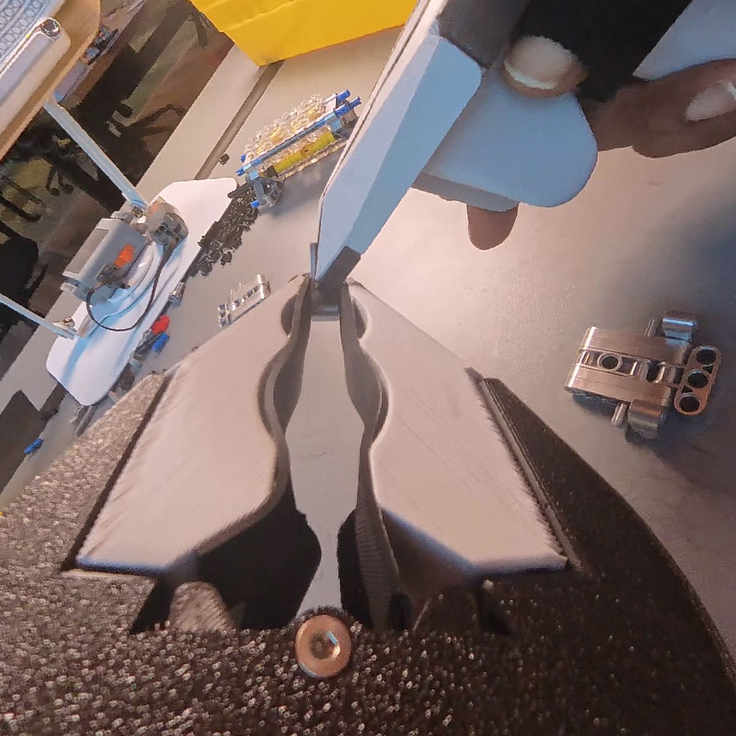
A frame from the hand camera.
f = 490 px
Tell me how far it is between the white tray at <90, 358> and point <177, 262>. A rough figure will do.
4in
The grey beam assembly at <642, 371> further away than the white tray at <90, 358>? Yes or no?
No
is point <586, 375> behind point <177, 262> depth-wise
Yes or no?
No
What's the distance to point <594, 659> from the camera position? A rough figure will do.
2in
how far away is point <677, 515> from the camera in this shot
A rough figure will do.
6in
How much is the distance from point <586, 375> to point <677, 515>? A rough figure will do.
2in
Report the depth value at point <470, 329>. A rough figure will do.
8in
